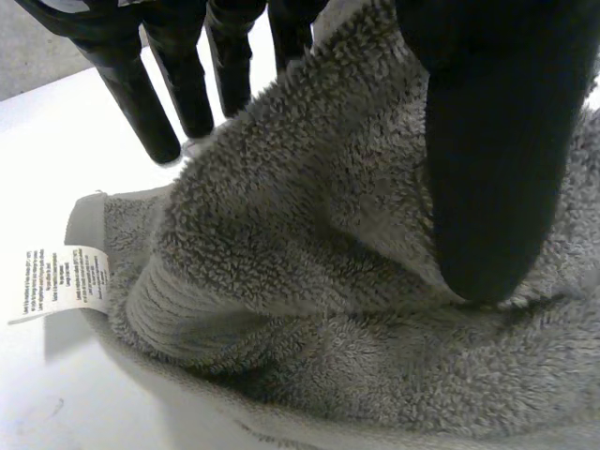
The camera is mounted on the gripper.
Looking at this photo, what's the depth of point (36, 141) (cm)?
Answer: 39.7
What's the camera's distance to point (45, 31) (cm)?
Answer: 52.3
In this picture, how far from the camera is point (52, 137) (cm)?
Answer: 39.6
